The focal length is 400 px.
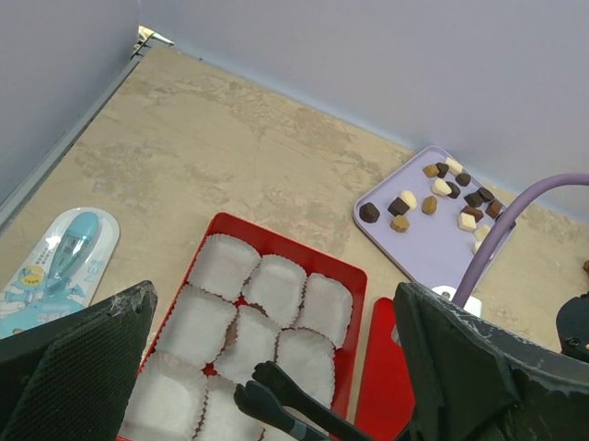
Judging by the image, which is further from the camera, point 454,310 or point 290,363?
point 290,363

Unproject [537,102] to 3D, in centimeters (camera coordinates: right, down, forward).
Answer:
(41.1, -20.0, 65.7)

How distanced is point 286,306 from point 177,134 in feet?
0.989

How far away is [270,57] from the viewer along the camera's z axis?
69.4 cm

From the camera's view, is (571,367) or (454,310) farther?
(454,310)

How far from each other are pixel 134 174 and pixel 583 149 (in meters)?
0.762

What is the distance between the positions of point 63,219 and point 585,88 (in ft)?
2.560

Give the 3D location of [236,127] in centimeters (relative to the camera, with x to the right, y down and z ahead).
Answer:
(-9.2, -14.8, 63.2)

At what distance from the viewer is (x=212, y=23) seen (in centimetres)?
67.0

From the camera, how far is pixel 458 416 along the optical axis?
0.098 metres

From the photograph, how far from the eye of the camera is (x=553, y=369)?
6.9 cm

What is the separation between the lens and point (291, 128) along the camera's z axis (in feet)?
2.214

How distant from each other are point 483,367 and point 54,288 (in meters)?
0.430

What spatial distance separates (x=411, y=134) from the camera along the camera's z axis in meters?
0.754

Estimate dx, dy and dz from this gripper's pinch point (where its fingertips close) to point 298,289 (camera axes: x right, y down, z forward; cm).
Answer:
(0.9, 5.9, 33.8)

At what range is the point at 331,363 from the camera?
443mm

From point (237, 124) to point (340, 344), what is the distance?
0.376 meters

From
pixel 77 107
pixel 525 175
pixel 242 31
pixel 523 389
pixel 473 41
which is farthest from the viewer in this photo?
pixel 525 175

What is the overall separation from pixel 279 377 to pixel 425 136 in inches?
22.69

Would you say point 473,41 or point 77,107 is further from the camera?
point 473,41

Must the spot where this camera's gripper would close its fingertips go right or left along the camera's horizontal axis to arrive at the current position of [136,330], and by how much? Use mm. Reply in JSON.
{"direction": "left", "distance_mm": 48}

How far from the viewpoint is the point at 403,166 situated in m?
0.707

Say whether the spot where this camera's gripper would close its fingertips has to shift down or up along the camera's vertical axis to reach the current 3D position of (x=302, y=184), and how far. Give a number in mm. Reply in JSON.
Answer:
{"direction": "up", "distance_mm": 82}

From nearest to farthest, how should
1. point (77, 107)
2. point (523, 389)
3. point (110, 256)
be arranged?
point (523, 389), point (110, 256), point (77, 107)

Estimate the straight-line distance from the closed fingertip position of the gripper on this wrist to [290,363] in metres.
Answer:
0.316

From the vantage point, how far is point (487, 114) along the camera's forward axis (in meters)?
0.692

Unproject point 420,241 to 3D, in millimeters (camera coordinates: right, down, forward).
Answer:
(200, 33, 624)
